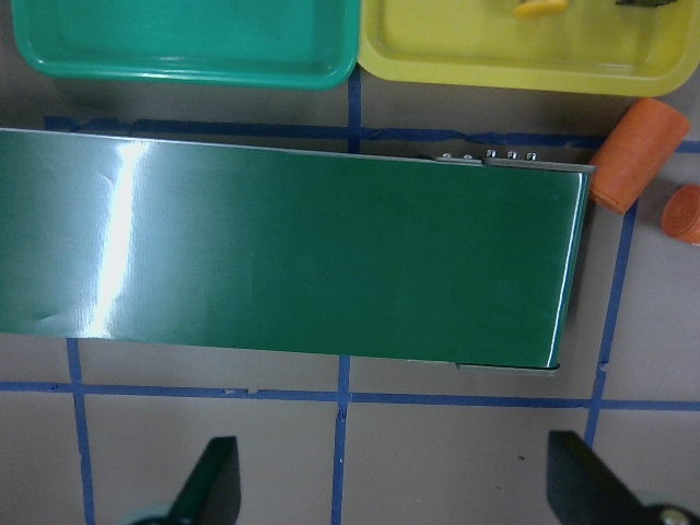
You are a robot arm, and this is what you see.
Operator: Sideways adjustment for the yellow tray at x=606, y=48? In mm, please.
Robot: Just about 186 millimetres to the right.
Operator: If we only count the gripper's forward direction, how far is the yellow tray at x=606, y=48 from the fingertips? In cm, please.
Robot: About 25.9 centimetres along the axis.
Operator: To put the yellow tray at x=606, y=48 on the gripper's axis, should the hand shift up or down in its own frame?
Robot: Move the gripper up.
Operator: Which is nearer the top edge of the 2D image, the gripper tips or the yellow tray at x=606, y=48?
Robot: The yellow tray at x=606, y=48 is nearer the top of the 2D image than the gripper tips.
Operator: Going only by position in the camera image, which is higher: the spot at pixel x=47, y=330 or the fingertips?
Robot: In the camera image, the spot at pixel x=47, y=330 appears higher than the fingertips.
